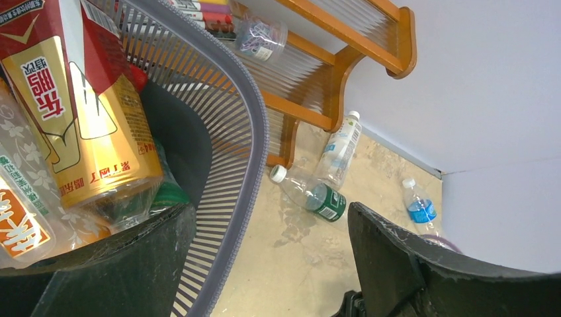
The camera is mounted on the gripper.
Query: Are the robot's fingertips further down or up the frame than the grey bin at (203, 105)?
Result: In the frame, the robot's fingertips appear further down.
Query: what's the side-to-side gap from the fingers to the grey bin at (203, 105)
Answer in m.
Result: About 0.076 metres left.
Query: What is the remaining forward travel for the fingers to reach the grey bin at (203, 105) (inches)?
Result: About 6.2 inches, forward only.
